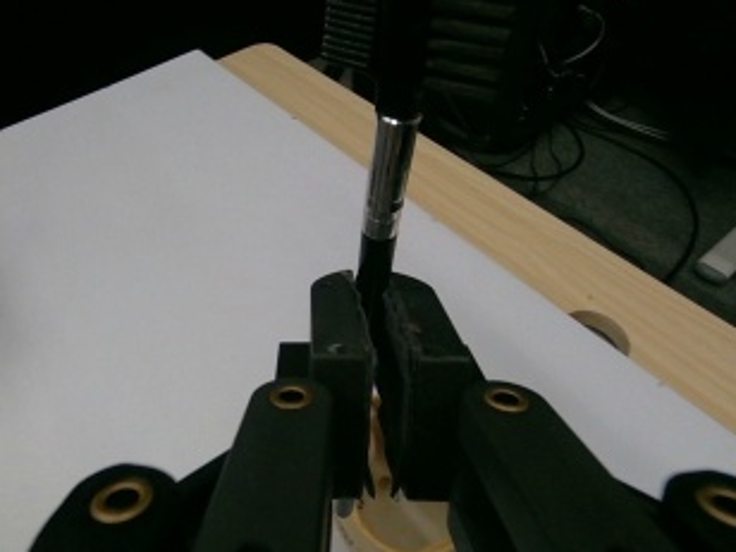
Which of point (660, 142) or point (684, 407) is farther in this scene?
point (660, 142)

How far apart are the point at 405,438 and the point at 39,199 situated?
1.629ft

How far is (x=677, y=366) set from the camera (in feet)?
1.283

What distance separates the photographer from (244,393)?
0.338 meters

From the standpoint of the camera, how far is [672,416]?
0.341 m

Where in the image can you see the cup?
(393, 531)

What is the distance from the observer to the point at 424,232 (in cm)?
43.5

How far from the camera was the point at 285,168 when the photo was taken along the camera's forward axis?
484 millimetres

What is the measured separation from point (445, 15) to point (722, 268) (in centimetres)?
154.6

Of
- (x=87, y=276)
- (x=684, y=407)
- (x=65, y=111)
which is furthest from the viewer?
(x=65, y=111)

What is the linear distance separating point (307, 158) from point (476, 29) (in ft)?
1.422

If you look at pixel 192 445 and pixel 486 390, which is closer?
pixel 486 390

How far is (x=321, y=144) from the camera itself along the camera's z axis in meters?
0.507

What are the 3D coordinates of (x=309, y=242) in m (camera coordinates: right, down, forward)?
(-0.049, -0.027, 0.425)

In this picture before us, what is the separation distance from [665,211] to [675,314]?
1.275 m

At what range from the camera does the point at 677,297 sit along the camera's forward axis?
16.95 inches

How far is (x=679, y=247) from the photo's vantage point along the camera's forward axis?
1452 millimetres

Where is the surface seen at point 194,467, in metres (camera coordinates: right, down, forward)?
(-0.105, 0.116, 0.305)
